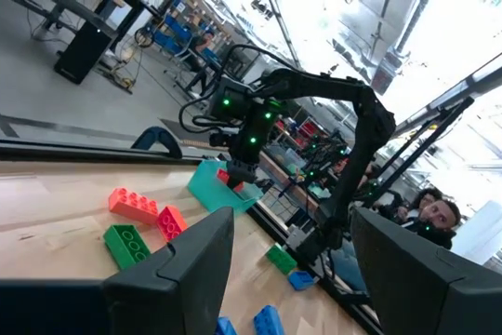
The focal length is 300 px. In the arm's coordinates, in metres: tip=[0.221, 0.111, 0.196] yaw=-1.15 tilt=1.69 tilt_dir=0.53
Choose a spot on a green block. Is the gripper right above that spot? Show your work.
Green block: at (125, 243)
Going straight down, the gripper lands: below the picture
Gap right in the picture: about -0.064 m
Gap up in the picture: about 0.218 m
Picture right, in the arm's axes = (cos(yaw), sin(yaw)) = (cos(-1.15), sin(-1.15)) = (0.408, -0.913)
Picture up, in the arm's axes = (-sin(yaw), cos(yaw)) = (0.913, 0.408)
Move = gap right * picture right + gap up * picture up = -0.064 * (0.408, -0.913) + 0.218 * (0.913, 0.408) = (0.173, 0.147) m
New position = tip + move = (0.221, 0.111) + (0.173, 0.147) = (0.394, 0.258) m
Distance to move = sqrt(0.173^2 + 0.147^2) = 0.227 m
Lined up (within 0.02 m)? 0.227 >= 0.02, so no
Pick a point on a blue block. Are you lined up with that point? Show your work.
Blue block: at (267, 321)
Going straight down, the gripper lands: below the picture
Gap right in the picture: about 0.148 m
Gap up in the picture: about 0.264 m
Picture right, in the arm's axes = (cos(yaw), sin(yaw)) = (cos(-1.15), sin(-1.15)) = (0.408, -0.913)
Picture up, in the arm's axes = (-sin(yaw), cos(yaw)) = (0.913, 0.408)
Move = gap right * picture right + gap up * picture up = 0.148 * (0.408, -0.913) + 0.264 * (0.913, 0.408) = (0.301, -0.027) m
New position = tip + move = (0.221, 0.111) + (0.301, -0.027) = (0.522, 0.084) m
Distance to move = sqrt(0.301^2 + (-0.027)^2) = 0.302 m
Lined up (within 0.02 m)? 0.302 >= 0.02, so no
